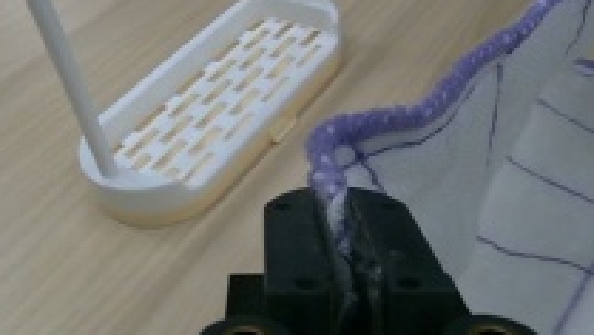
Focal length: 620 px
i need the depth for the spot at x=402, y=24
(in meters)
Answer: Around 0.363m
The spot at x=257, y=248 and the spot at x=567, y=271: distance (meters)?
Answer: Around 0.122m
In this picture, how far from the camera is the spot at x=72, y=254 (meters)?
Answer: Around 0.264m
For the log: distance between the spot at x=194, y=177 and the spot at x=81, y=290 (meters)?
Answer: Around 0.067m
